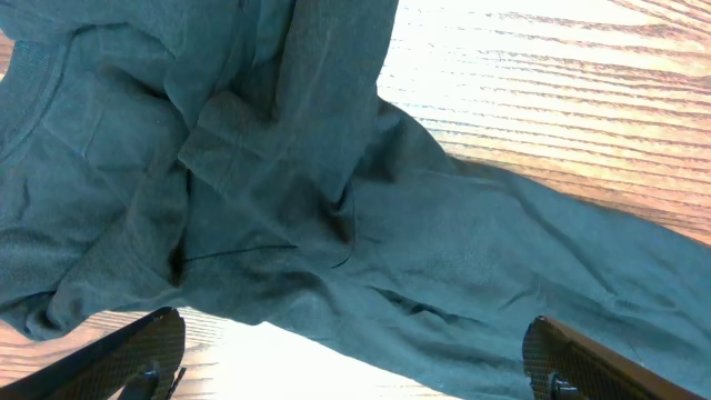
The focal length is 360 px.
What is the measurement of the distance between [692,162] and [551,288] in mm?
132

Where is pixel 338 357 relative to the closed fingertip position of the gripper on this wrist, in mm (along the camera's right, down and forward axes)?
(-14, 87, 183)

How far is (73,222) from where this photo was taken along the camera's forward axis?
8.79 inches

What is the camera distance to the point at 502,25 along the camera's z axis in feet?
0.682

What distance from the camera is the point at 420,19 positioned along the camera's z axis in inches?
7.98

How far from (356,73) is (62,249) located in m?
0.215

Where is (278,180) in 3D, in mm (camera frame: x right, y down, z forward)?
(-45, -12, 205)

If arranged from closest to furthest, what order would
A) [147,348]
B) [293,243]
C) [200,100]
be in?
[147,348]
[200,100]
[293,243]

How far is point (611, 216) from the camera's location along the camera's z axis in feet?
0.799

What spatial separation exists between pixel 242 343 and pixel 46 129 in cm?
18.4

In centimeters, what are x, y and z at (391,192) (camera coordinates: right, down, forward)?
(2.1, -0.5, 21.8)

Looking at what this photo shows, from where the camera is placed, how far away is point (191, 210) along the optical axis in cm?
22.5

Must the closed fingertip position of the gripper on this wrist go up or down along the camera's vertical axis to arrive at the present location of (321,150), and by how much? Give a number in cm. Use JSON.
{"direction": "up", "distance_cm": 6.3}

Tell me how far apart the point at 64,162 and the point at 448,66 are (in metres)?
0.234

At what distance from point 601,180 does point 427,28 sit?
160 millimetres

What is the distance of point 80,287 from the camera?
216 mm

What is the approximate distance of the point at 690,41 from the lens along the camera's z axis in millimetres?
221

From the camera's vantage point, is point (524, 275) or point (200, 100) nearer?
point (200, 100)

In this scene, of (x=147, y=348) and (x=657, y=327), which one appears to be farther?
(x=657, y=327)

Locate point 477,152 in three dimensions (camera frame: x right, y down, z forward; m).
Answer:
(0.077, -0.031, 0.232)

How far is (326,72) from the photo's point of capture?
192 millimetres

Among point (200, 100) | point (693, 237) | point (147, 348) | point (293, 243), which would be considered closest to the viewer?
point (147, 348)

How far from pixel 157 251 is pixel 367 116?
0.484ft

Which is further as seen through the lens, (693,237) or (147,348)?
(693,237)

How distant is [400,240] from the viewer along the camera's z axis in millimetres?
230

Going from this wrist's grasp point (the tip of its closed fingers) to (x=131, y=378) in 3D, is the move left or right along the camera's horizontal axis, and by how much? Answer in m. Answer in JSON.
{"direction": "left", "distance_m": 0.046}

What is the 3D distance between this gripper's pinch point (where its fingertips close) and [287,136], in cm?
13.0
